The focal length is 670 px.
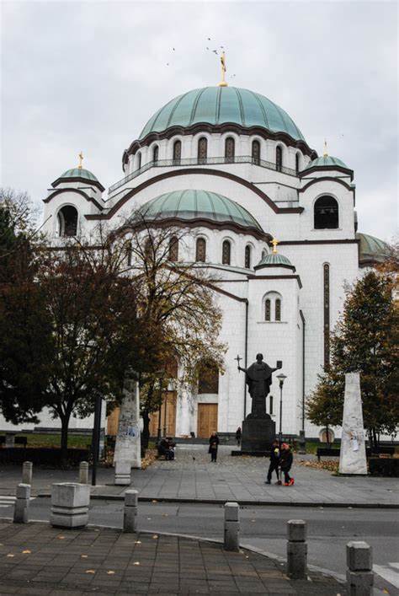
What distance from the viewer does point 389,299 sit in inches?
1427

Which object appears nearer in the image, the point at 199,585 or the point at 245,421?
the point at 199,585

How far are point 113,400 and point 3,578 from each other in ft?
64.3

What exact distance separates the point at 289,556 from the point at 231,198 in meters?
48.1

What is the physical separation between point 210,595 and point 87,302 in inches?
687

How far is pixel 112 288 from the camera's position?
24953 millimetres

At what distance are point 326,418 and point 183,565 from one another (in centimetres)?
2837

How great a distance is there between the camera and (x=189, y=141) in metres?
58.2

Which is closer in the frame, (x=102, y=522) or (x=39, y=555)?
(x=39, y=555)

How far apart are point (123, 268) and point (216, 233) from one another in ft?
39.5

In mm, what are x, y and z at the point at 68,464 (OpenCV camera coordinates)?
(-4841, 6165, 24734)

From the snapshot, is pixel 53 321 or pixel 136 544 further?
pixel 53 321

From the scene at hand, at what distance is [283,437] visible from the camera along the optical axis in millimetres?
43281

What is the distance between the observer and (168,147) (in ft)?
194

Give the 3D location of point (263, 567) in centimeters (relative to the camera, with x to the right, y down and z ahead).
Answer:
(84, 350, 869)

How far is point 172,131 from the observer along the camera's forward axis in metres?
58.9

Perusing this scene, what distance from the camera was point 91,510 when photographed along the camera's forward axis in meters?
14.5

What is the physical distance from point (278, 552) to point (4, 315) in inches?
612

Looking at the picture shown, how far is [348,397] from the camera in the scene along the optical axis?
23828mm

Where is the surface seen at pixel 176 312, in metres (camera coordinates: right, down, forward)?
(-1.04, 0.65, 30.19)

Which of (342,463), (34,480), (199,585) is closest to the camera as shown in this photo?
(199,585)

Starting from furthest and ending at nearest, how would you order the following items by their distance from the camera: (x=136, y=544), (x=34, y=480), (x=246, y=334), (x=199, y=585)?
(x=246, y=334), (x=34, y=480), (x=136, y=544), (x=199, y=585)

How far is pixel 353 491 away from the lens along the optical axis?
19.2 meters
